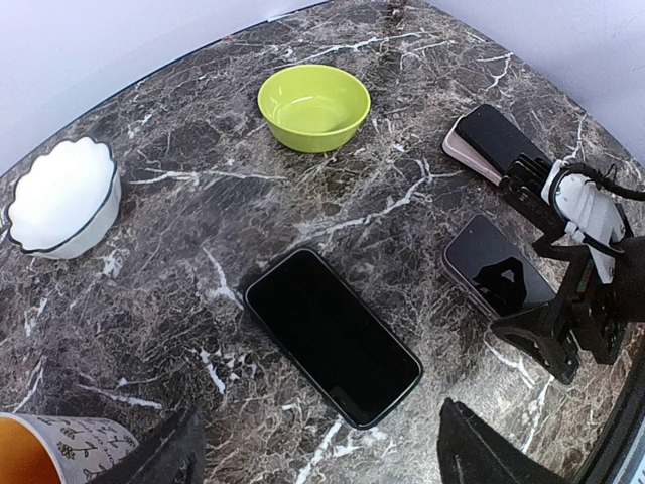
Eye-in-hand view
For the black phone near <333, 337>, the width is 7.3 cm.
Seen from the camera, the white scalloped bowl near <61, 197> lies at a depth of 31.1 cm.
When the patterned cup near <50, 453> and the black phone near <333, 337> are compared by distance to the camera, the closer is the patterned cup.
The 3D distance between the white scalloped bowl near <61, 197> and the black phone near <333, 337> comes to 32.3 cm.
